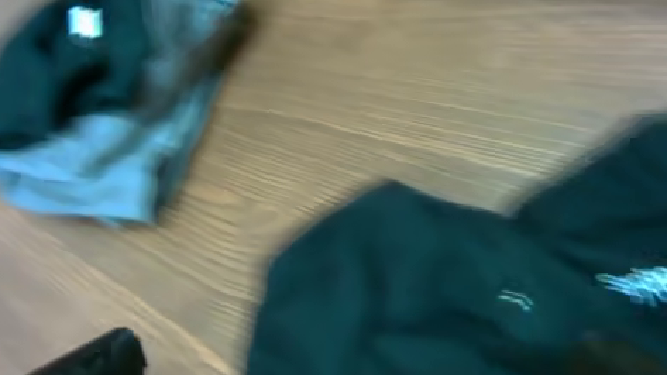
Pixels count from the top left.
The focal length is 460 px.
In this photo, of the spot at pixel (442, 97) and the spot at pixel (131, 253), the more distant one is the spot at pixel (131, 253).
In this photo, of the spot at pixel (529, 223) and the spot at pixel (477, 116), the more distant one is the spot at pixel (477, 116).
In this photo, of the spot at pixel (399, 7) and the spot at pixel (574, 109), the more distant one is the spot at pixel (399, 7).
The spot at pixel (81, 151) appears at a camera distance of 42.9 centimetres.
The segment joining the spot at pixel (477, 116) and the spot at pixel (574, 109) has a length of 7.0 centimetres.
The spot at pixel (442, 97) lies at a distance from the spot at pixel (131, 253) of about 32.8 centimetres.
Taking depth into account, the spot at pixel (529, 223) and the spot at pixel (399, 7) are 25.8 centimetres apart.
